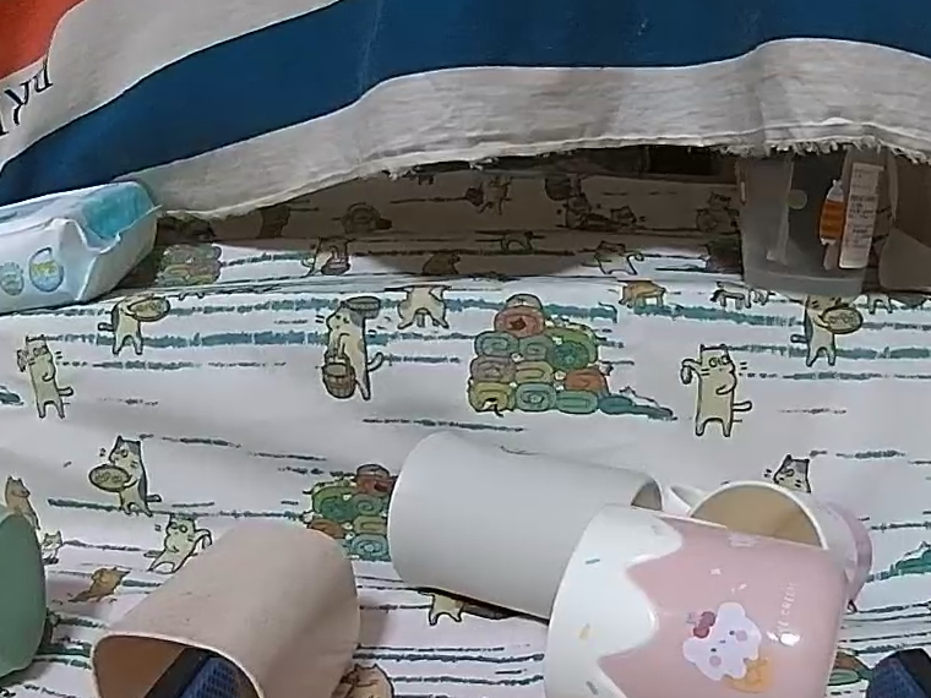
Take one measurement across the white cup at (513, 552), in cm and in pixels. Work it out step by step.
Physical size ≈ 7.2 cm
Edges: (501, 606), (536, 455)
Size in pixels = √((536 − 501)² + (606 − 455)²) = 155 px
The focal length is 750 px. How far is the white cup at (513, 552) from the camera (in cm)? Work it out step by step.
Depth = focal length × physical size / size in pixels = 750 × 7.2 / 155 = 34.8 cm
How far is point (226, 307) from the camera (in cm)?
37.8
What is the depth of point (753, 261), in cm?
41.3
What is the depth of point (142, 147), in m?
0.41
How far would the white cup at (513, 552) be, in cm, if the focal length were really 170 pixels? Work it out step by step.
Depth = focal length × physical size / size in pixels = 170 × 7.2 / 155 = 7.9 cm
